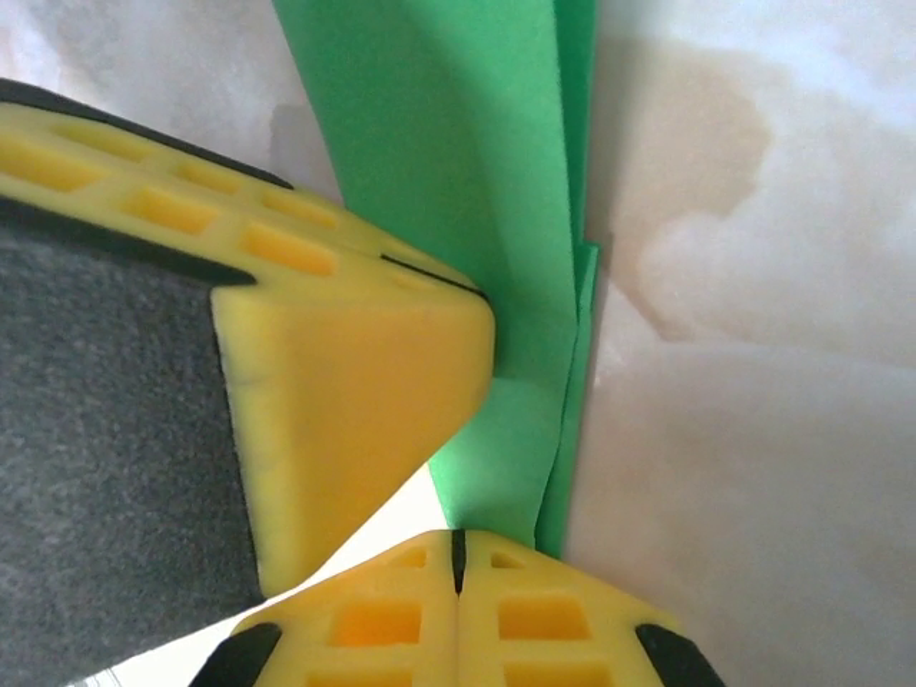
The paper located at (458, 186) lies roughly 6 cm from the fingertips.
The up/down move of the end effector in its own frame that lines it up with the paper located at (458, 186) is 6 cm up.
